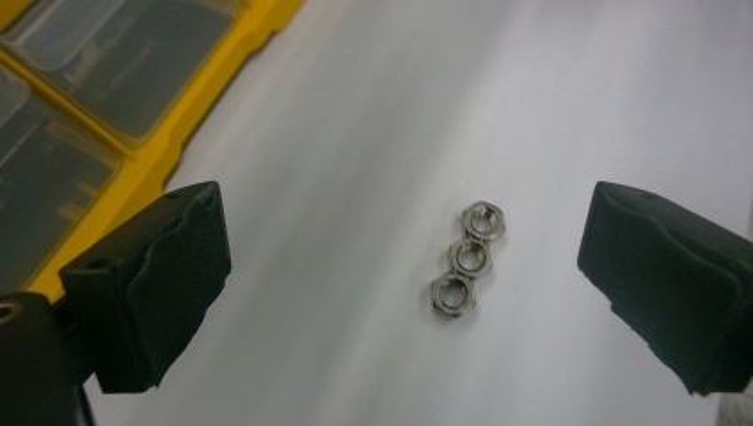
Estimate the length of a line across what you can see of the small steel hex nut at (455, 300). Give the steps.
Physical size: about 2.2 cm
Edges: (446, 273), (460, 315)
Size in pixels = sqrt((460 - 446)^2 + (315 - 273)^2) = 44 px
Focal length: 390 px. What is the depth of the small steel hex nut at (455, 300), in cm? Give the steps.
Distance = focal length * physical size / size in pixels = 390 * 2.2 / 44 = 19.5 cm
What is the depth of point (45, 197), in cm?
18.0
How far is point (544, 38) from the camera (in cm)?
26.4
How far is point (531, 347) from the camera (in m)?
0.192
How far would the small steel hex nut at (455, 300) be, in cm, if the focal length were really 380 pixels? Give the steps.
Distance = focal length * physical size / size in pixels = 380 * 2.2 / 44 = 19.0 cm
